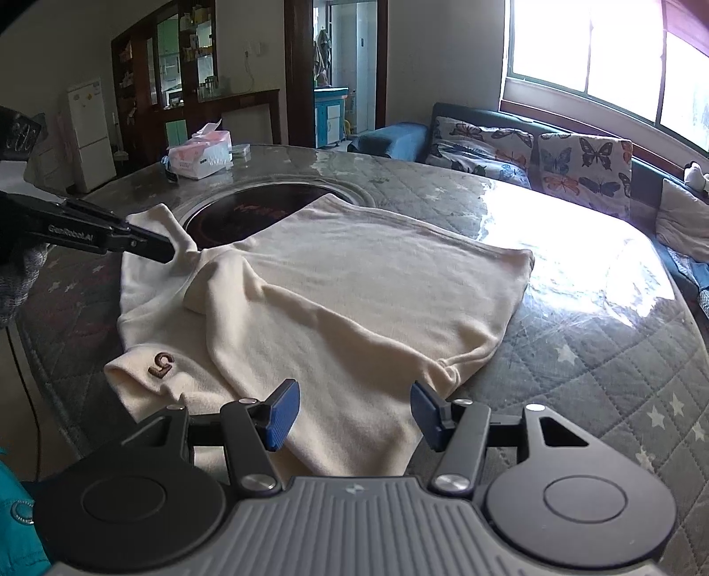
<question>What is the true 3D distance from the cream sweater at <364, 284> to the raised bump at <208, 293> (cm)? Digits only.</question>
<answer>13.0</answer>
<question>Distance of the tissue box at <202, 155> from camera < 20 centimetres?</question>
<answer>No.</answer>
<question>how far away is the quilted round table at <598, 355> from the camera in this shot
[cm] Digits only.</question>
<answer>22.0</answer>
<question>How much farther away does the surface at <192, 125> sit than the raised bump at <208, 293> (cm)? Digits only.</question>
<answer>197.5</answer>
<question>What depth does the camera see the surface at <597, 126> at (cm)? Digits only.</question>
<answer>186.1</answer>
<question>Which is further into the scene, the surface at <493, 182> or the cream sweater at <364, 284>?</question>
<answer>surface at <493, 182></answer>
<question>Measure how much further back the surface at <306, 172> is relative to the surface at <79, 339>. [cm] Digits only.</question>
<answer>33.0</answer>
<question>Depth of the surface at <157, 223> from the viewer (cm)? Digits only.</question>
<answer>39.3</answer>
